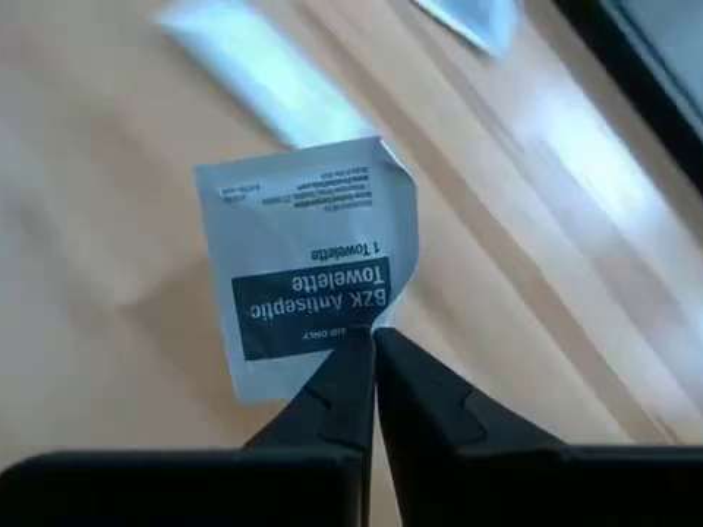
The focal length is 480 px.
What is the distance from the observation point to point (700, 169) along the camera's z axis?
0.271m

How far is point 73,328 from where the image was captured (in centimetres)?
15.6

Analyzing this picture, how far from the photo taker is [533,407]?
0.211 m

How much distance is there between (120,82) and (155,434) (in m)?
0.131

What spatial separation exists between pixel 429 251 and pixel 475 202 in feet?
0.115

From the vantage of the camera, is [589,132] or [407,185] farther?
[589,132]

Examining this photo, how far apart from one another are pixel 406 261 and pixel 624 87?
235mm

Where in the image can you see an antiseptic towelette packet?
(303, 271)

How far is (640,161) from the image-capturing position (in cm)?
26.6

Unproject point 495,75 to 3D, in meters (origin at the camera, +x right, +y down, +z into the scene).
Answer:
(0.073, -0.096, 0.243)

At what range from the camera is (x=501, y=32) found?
24.9 centimetres

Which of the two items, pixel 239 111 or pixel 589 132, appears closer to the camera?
pixel 239 111

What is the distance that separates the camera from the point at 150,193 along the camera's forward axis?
0.173m

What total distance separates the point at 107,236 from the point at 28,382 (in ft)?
0.177

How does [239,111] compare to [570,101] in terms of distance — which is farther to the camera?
[570,101]

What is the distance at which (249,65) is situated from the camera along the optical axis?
0.197 metres

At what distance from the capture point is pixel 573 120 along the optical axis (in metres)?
0.255

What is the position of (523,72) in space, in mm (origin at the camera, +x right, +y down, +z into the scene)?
(90, -100, 250)
